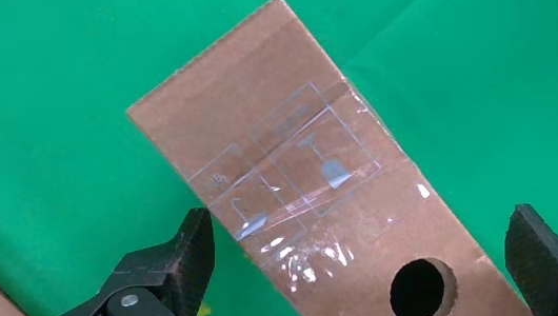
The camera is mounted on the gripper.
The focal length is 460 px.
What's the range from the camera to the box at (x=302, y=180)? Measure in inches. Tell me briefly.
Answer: Approximately 5 inches.
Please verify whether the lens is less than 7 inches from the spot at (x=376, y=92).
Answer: no
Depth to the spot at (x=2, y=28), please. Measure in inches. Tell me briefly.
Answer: 13 inches or so.
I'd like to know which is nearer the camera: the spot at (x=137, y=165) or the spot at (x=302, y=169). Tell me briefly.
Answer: The spot at (x=302, y=169), it seems.
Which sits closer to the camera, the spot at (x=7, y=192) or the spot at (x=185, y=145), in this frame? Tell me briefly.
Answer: The closer one is the spot at (x=185, y=145).
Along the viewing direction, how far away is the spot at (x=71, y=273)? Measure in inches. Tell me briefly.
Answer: I'd estimate 13 inches.
